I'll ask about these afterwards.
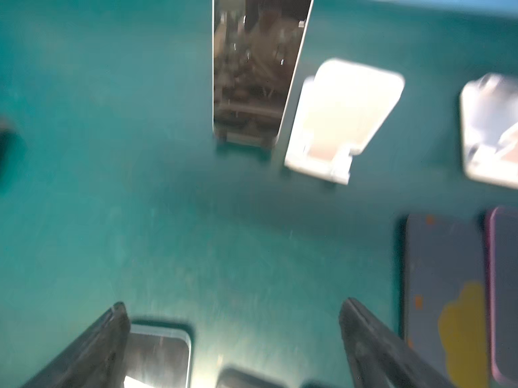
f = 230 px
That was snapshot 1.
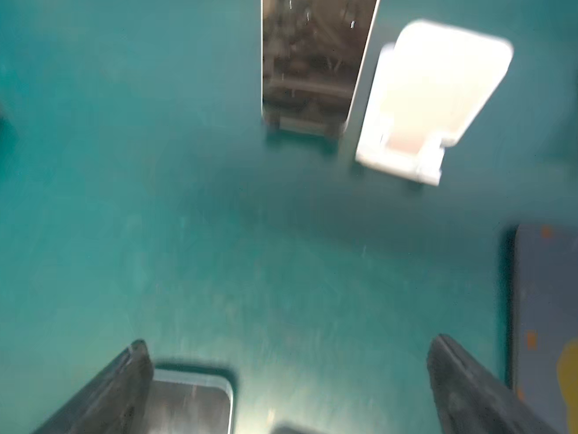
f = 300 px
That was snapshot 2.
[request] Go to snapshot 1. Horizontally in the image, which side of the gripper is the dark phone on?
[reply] Right.
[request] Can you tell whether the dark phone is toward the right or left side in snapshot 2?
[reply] Right.
